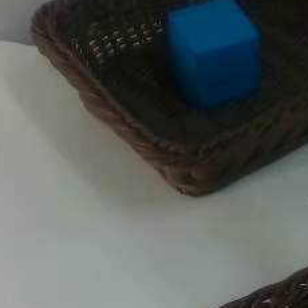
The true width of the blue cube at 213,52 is 6.7cm.
